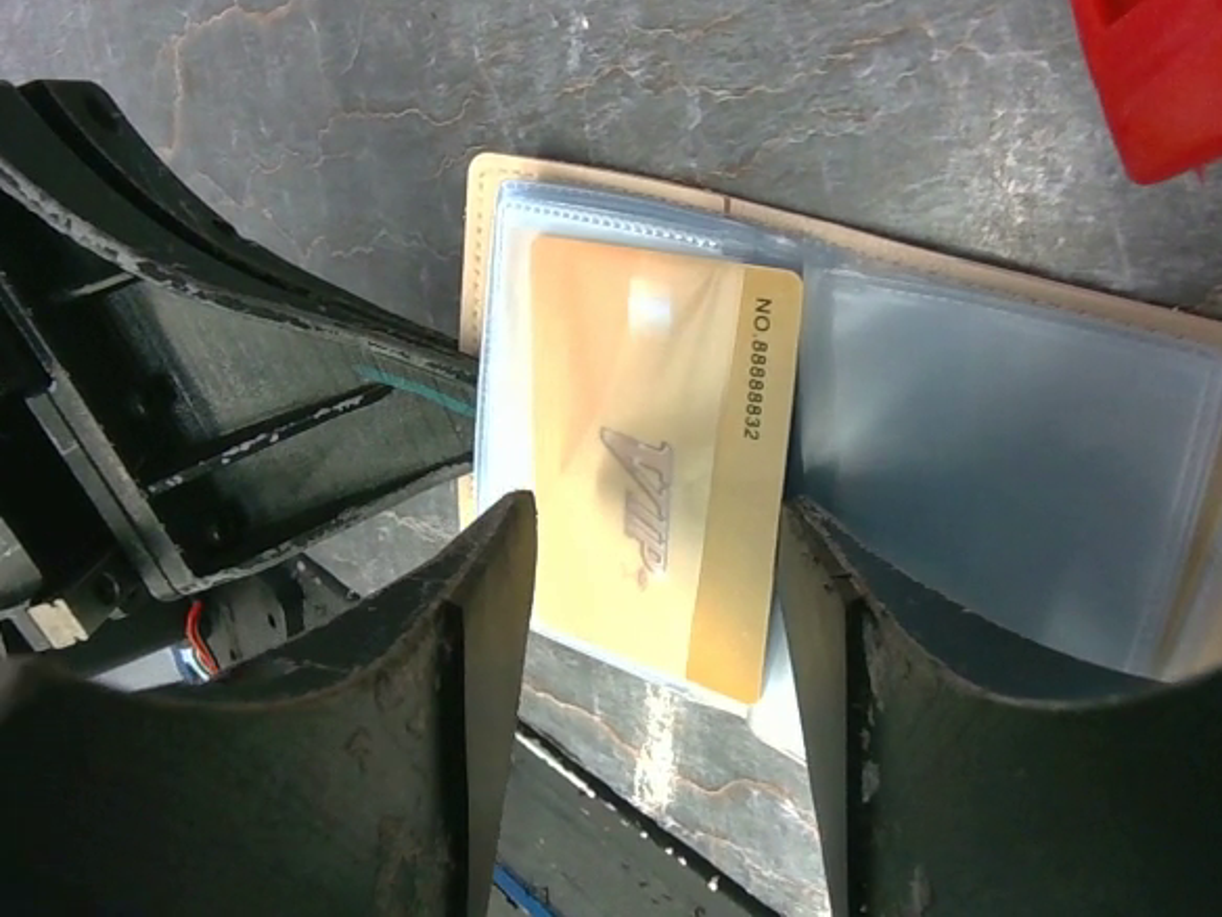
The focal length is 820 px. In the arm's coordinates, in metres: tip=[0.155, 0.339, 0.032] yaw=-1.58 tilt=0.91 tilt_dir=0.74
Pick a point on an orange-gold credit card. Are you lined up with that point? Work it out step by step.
Orange-gold credit card: at (662, 398)
Going straight down, the gripper lands at: (677, 504)
Gap right in the image ≈ -0.003 m
Gap up in the image ≈ 0.020 m
Image right, in the arm's axes = (cos(yaw), sin(yaw)) = (cos(-1.58), sin(-1.58)) = (-0.009, -1.000)
Image up, in the arm's axes = (-sin(yaw), cos(yaw)) = (1.000, -0.009)
Move = gap right * image right + gap up * image up = -0.003 * (-0.009, -1.000) + 0.020 * (1.000, -0.009) = (0.020, 0.003) m
Target = tip + move = (0.155, 0.339) + (0.020, 0.003) = (0.175, 0.342) m
Length of the move = sqrt(0.020^2 + 0.003^2) = 0.02022 m
Lined up (within 0.02 m)? 0.02022 >= 0.02, so no
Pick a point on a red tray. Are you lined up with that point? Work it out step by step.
Red tray: at (1206, 15)
Going straight down, the gripper lands at: (677, 504)
Gap right in the image ≈ 0.079 m
Gap up in the image ≈ 0.070 m
Image right, in the arm's axes = (cos(yaw), sin(yaw)) = (cos(-1.58), sin(-1.58)) = (-0.009, -1.000)
Image up, in the arm's axes = (-sin(yaw), cos(yaw)) = (1.000, -0.009)
Move = gap right * image right + gap up * image up = 0.079 * (-0.009, -1.000) + 0.070 * (1.000, -0.009) = (0.069, -0.080) m
Target = tip + move = (0.155, 0.339) + (0.069, -0.080) = (0.224, 0.259) m
Length of the move = sqrt(0.069^2 + (-0.080)^2) = 0.106 m
Lined up (within 0.02 m)? 0.106 >= 0.02, so no
